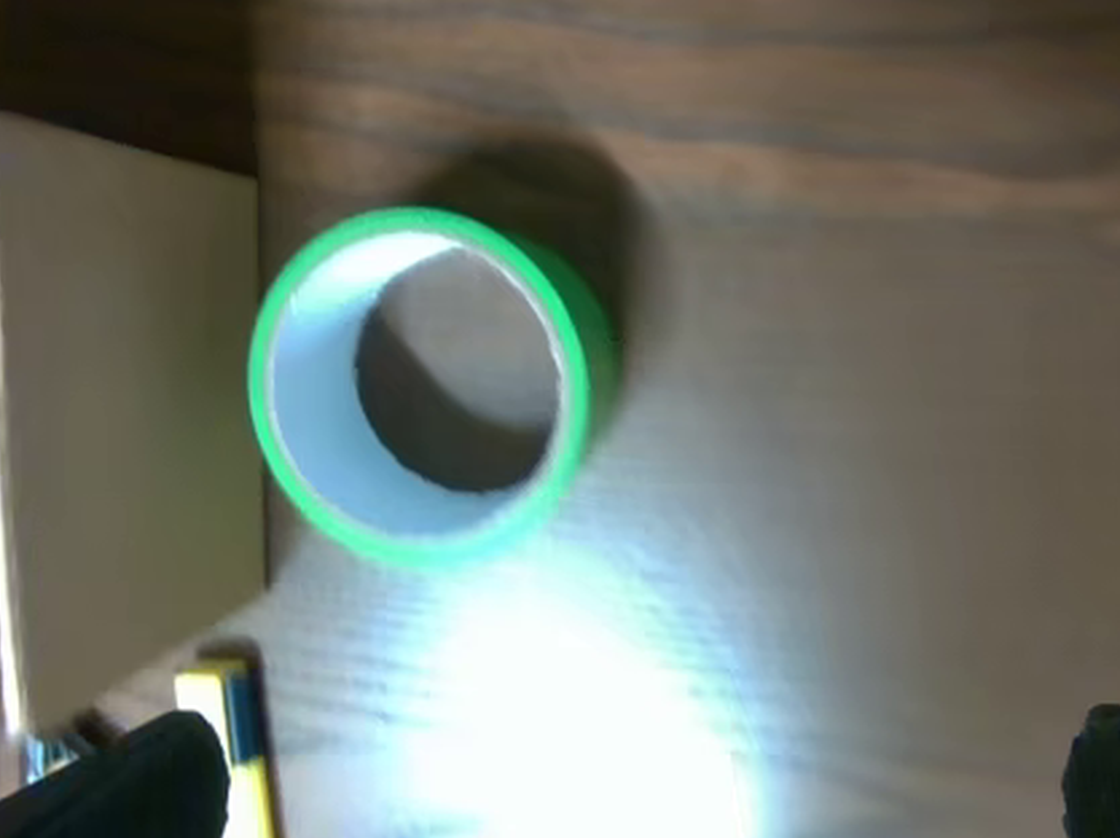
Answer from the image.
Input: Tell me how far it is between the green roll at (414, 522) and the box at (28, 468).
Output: 9.1 cm
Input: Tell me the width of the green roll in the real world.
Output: 9.0 cm
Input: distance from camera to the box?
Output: 18.5 cm
